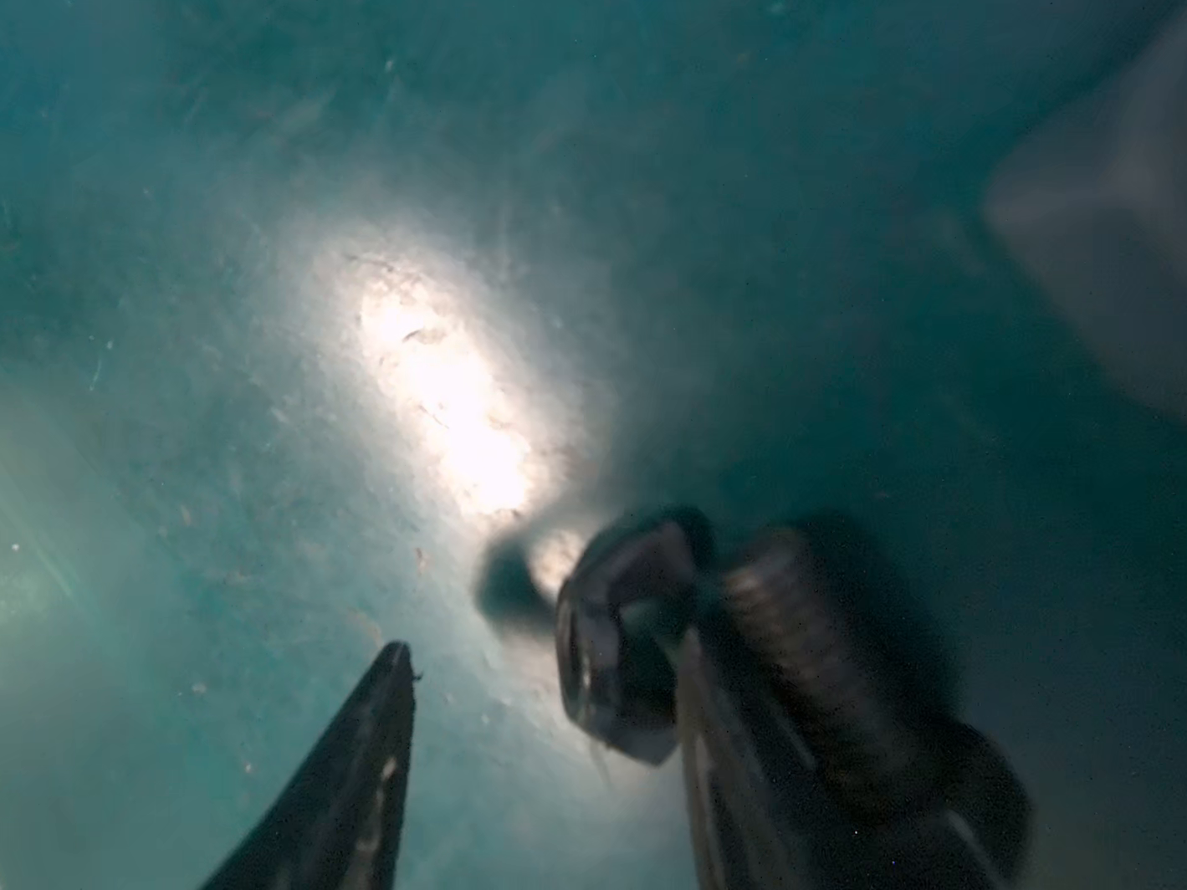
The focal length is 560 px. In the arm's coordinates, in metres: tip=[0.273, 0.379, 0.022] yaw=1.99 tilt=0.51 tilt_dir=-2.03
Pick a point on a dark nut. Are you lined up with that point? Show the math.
Dark nut: pixel (616, 662)
Spot straight below the gripper: (560, 688)
Offset right in the image ≈ 0.010 m
Offset up in the image ≈ 0.007 m
Image right, in the arm's axes = (cos(yaw), sin(yaw)) = (cos(1.99), sin(1.99)) = (-0.407, 0.913)
Image up, in the arm's axes = (-sin(yaw), cos(yaw)) = (-0.913, -0.407)
Move = offset right × image right + offset up × image up = 0.010 × (-0.407, 0.913) + 0.007 × (-0.913, -0.407) = (-0.010, 0.006) m
Goal = tip + move = (0.273, 0.379) + (-0.010, 0.006) = (0.263, 0.385) m
Length of the move = √((-0.010)² + 0.006²) = 0.012 m
Lined up (within 0.02 m)? 0.012 < 0.02, so yes
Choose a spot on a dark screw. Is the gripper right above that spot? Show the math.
Dark screw: pixel (808, 649)
Spot straight below the gripper: (560, 688)
Offset right in the image ≈ 0.037 m
Offset up in the image ≈ 0.017 m
Image right, in the arm's axes = (cos(yaw), sin(yaw)) = (cos(1.99), sin(1.99)) = (-0.407, 0.913)
Image up, in the arm's axes = (-sin(yaw), cos(yaw)) = (-0.913, -0.407)
Move = offset right × image right + offset up × image up = 0.037 × (-0.407, 0.913) + 0.017 × (-0.913, -0.407) = (-0.031, 0.027) m
Goal = tip + move = (0.273, 0.379) + (-0.031, 0.027) = (0.242, 0.406) m
Length of the move = √((-0.031)² + 0.027²) = 0.041 m
Lined up (within 0.02 m)? 0.041 ≥ 0.02, so no
